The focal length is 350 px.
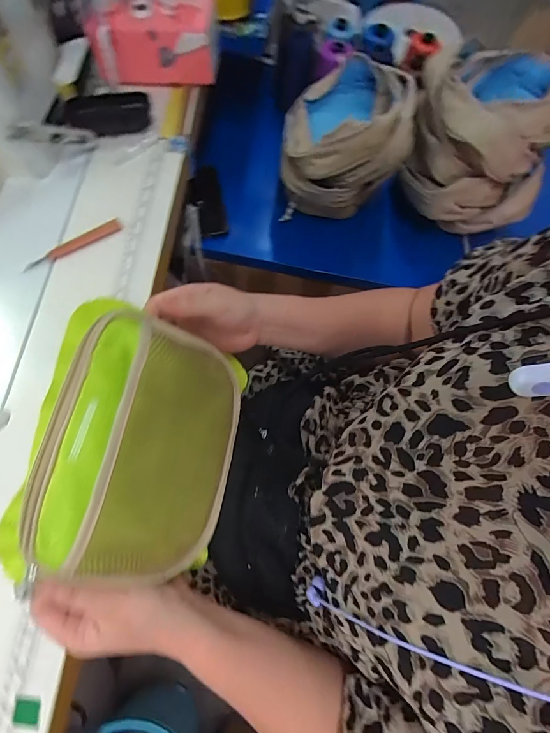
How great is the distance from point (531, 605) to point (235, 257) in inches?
23.30

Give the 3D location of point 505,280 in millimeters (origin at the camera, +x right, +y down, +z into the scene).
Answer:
(171, -62, 277)

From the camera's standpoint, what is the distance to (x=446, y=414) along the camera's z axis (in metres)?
0.236

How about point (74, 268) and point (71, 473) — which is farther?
point (74, 268)

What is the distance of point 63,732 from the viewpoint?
0.313 meters

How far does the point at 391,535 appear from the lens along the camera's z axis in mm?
225

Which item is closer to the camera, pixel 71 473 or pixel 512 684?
pixel 512 684

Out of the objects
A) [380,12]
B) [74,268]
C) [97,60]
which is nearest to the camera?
[74,268]

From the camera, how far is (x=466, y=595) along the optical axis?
0.601 ft

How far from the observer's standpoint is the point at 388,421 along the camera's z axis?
0.268 m

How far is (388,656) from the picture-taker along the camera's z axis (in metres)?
0.201

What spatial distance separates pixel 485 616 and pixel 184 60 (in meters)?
0.684

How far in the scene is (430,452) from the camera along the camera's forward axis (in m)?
0.237

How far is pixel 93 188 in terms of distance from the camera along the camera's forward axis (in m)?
0.474

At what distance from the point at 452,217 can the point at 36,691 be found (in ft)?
2.591

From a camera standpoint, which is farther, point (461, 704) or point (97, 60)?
point (97, 60)

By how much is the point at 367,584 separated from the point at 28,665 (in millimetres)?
288

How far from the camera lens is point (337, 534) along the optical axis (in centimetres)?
25.6

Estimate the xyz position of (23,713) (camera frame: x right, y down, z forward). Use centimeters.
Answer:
(-20.1, 27.9, 25.8)

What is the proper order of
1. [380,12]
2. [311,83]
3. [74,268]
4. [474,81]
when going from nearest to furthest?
[74,268]
[474,81]
[311,83]
[380,12]

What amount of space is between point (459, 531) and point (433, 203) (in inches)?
21.76

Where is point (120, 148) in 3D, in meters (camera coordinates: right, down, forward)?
(-0.211, -0.293, 0.494)

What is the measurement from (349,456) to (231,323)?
16.3 cm
